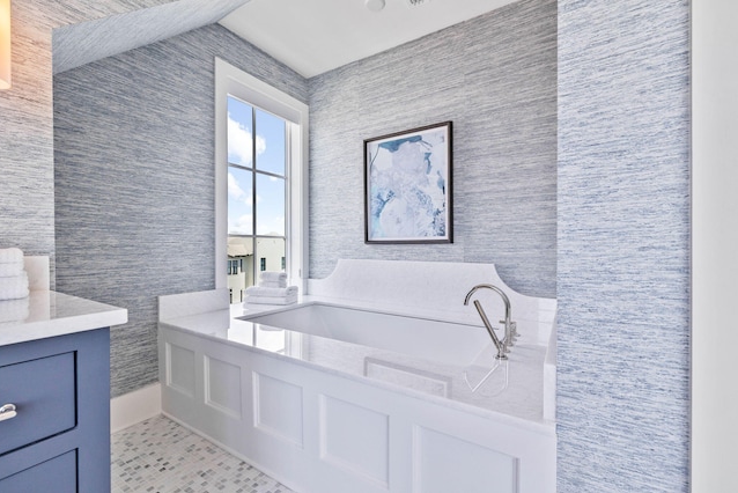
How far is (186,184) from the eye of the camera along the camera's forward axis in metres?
2.23

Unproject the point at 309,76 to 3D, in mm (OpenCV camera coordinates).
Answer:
(-551, -1565, 3159)

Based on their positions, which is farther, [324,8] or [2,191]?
[324,8]

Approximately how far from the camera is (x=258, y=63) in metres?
2.72

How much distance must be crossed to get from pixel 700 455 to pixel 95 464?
45.6 inches

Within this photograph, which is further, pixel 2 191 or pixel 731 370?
pixel 2 191

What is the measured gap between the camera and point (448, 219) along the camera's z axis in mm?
2407

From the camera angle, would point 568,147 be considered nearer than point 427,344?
Yes

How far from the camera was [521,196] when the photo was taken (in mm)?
2159

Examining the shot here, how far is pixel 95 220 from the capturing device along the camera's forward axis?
5.90 feet

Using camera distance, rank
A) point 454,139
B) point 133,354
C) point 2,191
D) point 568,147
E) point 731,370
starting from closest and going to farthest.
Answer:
point 731,370 < point 568,147 < point 2,191 < point 133,354 < point 454,139

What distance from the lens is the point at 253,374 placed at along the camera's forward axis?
63.5 inches

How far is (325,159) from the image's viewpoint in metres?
3.10

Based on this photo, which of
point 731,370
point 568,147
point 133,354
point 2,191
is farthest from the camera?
point 133,354

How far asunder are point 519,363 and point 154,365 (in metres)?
2.06

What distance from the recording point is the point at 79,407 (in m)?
0.67

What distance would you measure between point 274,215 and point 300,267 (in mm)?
523

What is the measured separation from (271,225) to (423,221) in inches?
52.6

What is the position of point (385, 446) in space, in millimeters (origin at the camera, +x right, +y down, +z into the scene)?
(60, 715, 1223)

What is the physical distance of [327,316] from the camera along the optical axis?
2.76m

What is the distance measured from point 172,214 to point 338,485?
179cm

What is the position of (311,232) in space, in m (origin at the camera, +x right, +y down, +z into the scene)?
(-0.53, -0.13, 3.18)

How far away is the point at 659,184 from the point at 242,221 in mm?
2566
